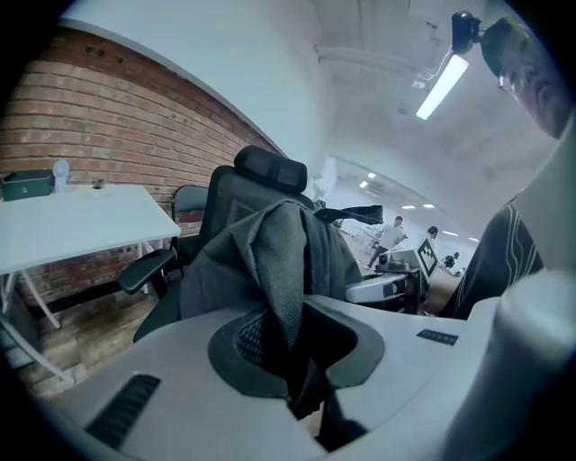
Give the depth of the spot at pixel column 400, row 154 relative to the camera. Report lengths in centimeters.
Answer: 216 centimeters
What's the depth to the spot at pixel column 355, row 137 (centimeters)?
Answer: 243 centimeters
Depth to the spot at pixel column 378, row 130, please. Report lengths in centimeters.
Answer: 216 centimeters
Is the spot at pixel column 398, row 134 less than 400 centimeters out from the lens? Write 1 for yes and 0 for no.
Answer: 1
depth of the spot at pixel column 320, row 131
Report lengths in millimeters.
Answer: 2172 millimeters
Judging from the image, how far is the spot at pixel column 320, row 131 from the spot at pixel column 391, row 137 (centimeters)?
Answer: 157 centimeters
